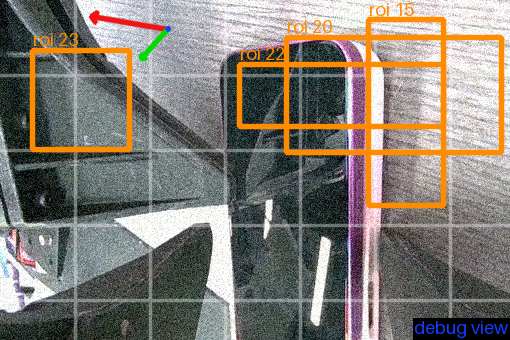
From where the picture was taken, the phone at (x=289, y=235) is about 0.151 metres away.
